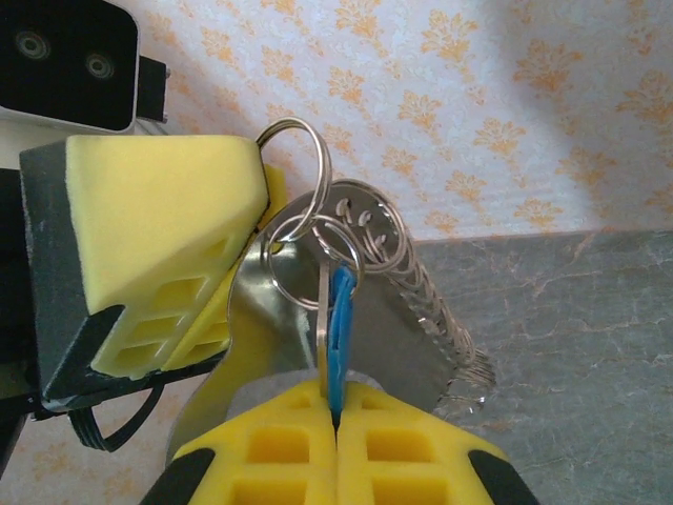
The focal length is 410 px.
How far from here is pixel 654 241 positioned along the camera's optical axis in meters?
0.437

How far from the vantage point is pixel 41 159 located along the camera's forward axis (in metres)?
0.085

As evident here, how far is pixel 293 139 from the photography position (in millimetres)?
628

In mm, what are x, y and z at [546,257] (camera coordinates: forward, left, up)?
(509, -256, -10)

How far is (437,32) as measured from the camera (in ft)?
1.277

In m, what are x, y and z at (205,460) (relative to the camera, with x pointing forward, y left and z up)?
(0.061, 0.020, -0.032)

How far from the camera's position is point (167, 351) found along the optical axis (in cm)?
10.1

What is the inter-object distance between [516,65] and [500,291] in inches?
10.48

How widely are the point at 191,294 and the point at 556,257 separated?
51.0 cm

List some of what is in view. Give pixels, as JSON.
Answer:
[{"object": "keyring", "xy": [297, 174]}, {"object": "blue-headed key", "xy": [339, 321]}]

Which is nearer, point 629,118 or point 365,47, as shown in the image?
point 629,118

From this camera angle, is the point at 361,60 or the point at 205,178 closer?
the point at 205,178

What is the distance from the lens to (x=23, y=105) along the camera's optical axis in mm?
121

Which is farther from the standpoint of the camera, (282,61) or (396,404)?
(282,61)

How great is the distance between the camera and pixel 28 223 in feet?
0.302

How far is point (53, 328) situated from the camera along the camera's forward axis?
0.084 m

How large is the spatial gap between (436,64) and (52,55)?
0.371 m

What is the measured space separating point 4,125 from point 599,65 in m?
0.411
